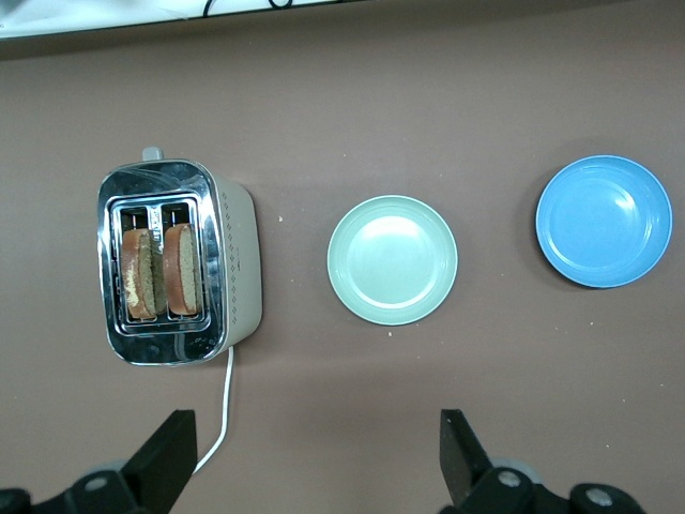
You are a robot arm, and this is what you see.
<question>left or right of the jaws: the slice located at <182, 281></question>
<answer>left</answer>
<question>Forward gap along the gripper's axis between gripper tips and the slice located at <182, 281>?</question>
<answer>approximately 29.4 cm</answer>
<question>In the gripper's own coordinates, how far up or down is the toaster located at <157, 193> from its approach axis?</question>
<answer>up 11.5 cm</answer>
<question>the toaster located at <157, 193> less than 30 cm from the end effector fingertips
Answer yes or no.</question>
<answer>no</answer>
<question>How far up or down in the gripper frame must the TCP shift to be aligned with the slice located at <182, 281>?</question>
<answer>up 1.5 cm</answer>
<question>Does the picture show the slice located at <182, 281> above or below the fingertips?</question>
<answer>above</answer>
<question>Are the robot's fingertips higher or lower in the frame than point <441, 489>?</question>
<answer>higher</answer>
